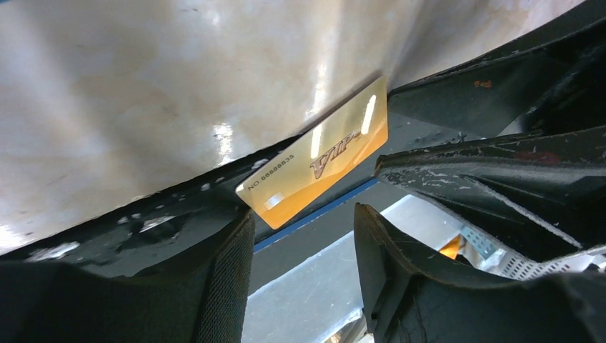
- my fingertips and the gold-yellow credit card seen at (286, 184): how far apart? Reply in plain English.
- The straight-line distance between the gripper tips and the gold-yellow credit card seen at (286, 184) is 17 millimetres.
